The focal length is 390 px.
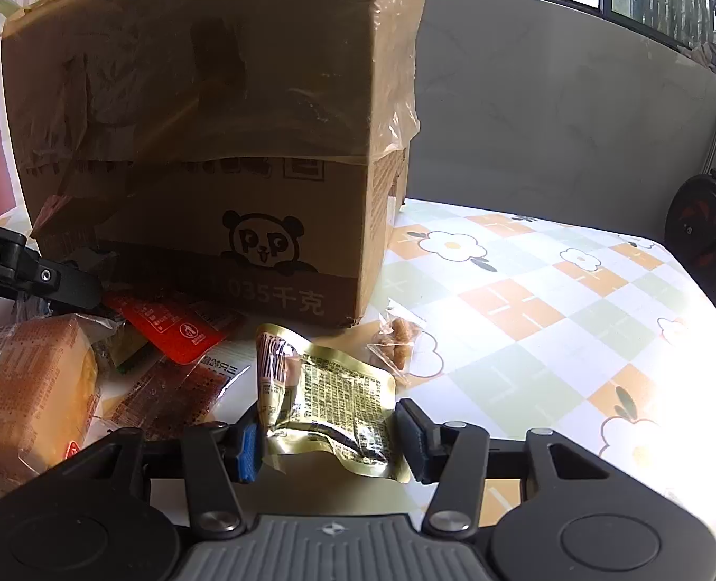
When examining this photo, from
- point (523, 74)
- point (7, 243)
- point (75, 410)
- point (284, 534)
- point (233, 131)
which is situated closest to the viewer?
point (284, 534)

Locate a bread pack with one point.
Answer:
[14,401]

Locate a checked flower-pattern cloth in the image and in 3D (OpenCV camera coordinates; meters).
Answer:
(548,322), at (0.124, 0.019, 0.235)

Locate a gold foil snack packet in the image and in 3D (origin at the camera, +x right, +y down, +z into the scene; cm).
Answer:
[331, 401], at (-0.8, 3.6, 12.3)

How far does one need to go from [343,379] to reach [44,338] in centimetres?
13.5

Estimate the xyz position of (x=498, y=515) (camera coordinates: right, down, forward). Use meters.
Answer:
(0.056, 0.085, 0.127)

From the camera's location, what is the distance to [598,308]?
25.2 cm

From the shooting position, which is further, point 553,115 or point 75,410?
point 553,115

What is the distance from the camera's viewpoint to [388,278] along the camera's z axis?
0.895ft

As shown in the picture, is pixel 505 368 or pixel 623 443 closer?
pixel 623 443

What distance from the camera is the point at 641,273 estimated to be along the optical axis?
308 mm

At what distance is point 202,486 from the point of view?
62 millimetres

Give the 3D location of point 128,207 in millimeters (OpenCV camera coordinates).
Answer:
(-141, -53, 210)

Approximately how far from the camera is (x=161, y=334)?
0.175m

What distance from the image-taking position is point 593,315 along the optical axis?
24.4 centimetres

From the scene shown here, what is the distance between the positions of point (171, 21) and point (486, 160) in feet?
4.592

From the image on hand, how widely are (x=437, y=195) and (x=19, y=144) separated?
4.628 feet

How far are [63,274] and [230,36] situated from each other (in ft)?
0.447

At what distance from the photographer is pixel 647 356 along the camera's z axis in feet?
0.679

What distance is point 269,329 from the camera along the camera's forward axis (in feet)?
0.416
